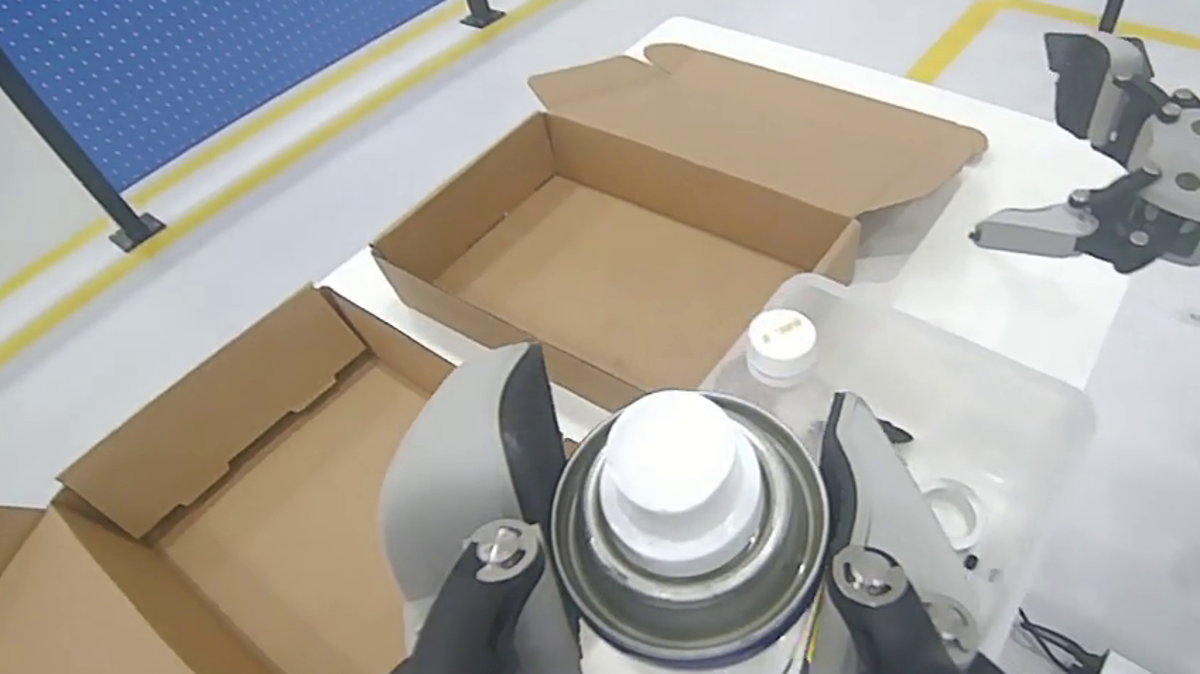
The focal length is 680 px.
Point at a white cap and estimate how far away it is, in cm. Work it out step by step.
Location: (680, 486)
Endpoints: (681, 392), (681, 577)
Span in the image = 577 - 392 = 185 px
True span ≈ 2.7 cm
Depth = focal length · true span / span in the image = 680 · 2.7 / 185 = 9.9 cm
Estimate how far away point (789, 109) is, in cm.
69.9
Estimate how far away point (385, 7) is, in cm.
234.9
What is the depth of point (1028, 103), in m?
1.928
